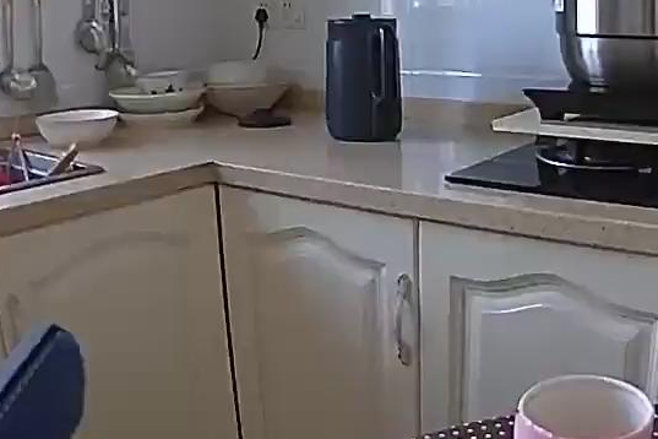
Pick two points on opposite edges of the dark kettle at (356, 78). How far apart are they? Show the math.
Actual size ~ 14.0 cm
Endpoints: (325, 78), (400, 78)
Size in pixels = 400 - 325 = 75 px
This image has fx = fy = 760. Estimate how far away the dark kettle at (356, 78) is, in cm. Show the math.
Distance from the camera = focal length * actual size / size in pixels = 760 * 14.0 / 75 = 141.9 cm
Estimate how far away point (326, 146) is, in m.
1.38
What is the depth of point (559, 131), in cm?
103.7
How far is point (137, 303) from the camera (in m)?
1.13
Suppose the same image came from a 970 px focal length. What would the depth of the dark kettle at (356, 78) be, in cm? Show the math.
Distance from the camera = focal length * actual size / size in pixels = 970 * 14.0 / 75 = 181.1 cm
